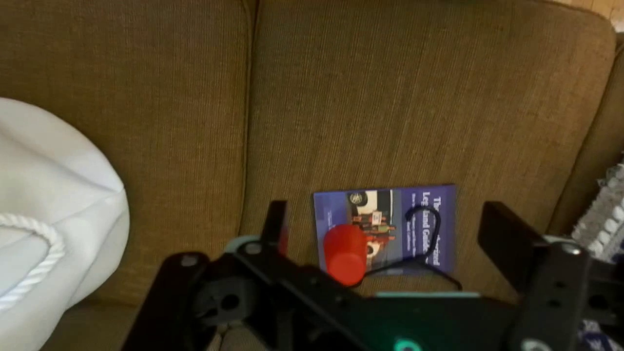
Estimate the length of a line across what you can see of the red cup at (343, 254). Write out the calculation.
True size ~ 6.4 cm
Opposite edges: (324, 254), (365, 254)
Apparent size = 365 - 324 = 41 px
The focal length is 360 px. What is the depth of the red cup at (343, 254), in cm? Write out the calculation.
Depth = focal length * true size / apparent size = 360 * 6.4 / 41 = 56.2 cm
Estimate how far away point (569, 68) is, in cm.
53.2
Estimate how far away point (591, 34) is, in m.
0.520
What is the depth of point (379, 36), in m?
0.536
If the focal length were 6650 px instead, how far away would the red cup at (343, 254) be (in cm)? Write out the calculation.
Depth = focal length * true size / apparent size = 6650 * 6.4 / 41 = 1038.0 cm
